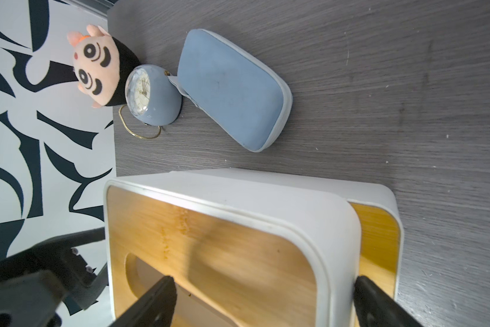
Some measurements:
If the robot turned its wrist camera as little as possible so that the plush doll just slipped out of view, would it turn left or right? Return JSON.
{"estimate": "right"}

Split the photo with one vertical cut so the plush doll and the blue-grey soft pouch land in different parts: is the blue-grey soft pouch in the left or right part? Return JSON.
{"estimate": "right"}

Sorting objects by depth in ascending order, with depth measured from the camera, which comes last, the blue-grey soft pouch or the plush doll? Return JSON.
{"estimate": "the plush doll"}

